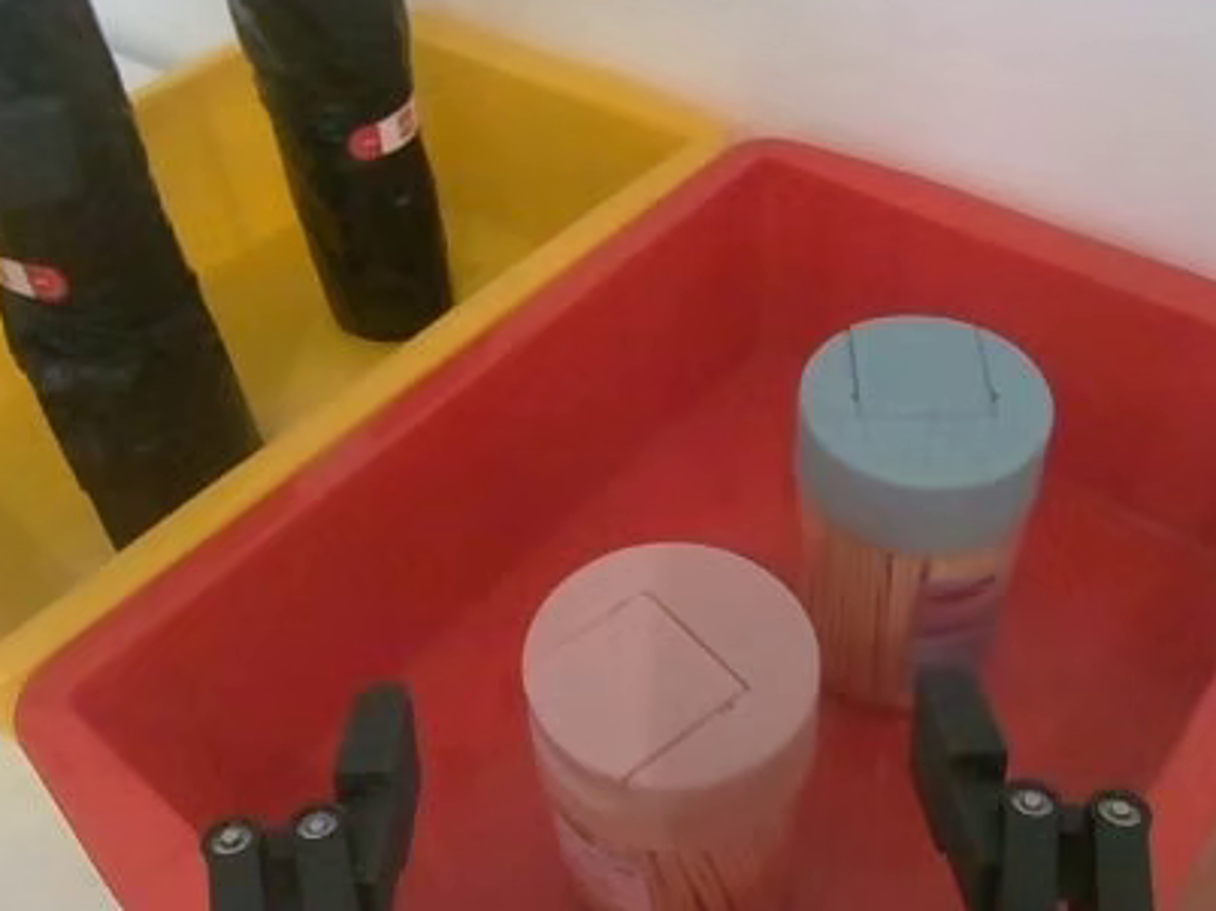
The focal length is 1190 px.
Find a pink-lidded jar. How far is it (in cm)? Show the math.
Pixel: (670, 706)
Opposite edges: (533, 744), (818, 744)
Size in pixels = 818 − 533 = 285 px
True size ≈ 4.5 cm
Distance = focal length × true size / size in pixels = 1190 × 4.5 / 285 = 18.8 cm
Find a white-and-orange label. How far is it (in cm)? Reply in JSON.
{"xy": [19, 276], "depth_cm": 26.8}
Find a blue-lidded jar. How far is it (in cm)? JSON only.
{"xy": [927, 485], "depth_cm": 21.8}
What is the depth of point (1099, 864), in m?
0.14
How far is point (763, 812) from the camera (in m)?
0.19
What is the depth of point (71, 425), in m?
0.29
